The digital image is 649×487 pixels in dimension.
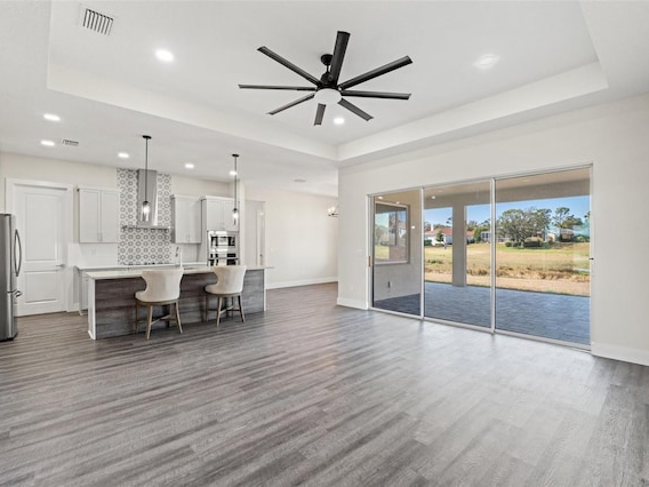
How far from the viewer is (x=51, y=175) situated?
638 centimetres

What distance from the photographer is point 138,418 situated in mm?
2483

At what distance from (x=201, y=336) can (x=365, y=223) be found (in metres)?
3.62

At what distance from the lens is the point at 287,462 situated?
6.54 ft

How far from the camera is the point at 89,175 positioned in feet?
22.3

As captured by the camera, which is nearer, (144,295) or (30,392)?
(30,392)

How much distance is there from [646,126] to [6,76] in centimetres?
654

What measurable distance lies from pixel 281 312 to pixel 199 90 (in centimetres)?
392

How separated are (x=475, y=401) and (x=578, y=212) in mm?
3024

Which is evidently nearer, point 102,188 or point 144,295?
point 144,295

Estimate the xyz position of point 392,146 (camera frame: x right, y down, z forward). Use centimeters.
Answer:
(114, -161, 559)

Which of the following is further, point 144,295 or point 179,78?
point 144,295

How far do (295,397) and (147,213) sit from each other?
397 cm

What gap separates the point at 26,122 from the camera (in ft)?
14.7

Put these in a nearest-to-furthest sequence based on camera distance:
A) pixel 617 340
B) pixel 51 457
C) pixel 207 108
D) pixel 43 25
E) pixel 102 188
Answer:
pixel 51 457 → pixel 43 25 → pixel 617 340 → pixel 207 108 → pixel 102 188

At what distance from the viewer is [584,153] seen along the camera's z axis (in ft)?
13.2

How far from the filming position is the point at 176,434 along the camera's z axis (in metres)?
2.27

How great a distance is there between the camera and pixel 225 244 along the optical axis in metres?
8.14

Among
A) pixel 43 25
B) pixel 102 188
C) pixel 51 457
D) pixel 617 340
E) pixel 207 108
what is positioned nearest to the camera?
pixel 51 457

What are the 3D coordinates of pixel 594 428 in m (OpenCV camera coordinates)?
(1.92, 1.31, 2.37)

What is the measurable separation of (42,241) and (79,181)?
52.5 inches

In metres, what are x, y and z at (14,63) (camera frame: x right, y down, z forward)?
(-2.77, -1.61, 3.00)

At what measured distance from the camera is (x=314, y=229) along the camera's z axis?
11009mm
